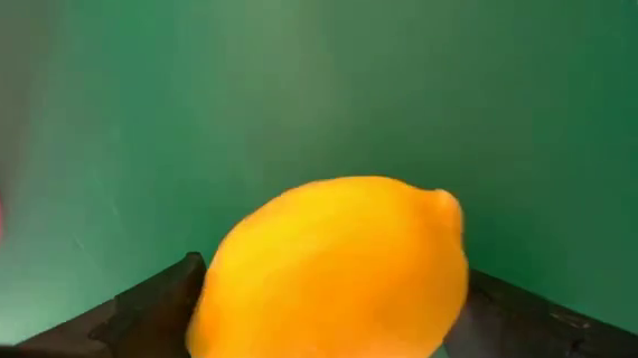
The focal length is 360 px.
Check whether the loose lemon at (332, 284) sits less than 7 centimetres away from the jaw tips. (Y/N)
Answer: Y
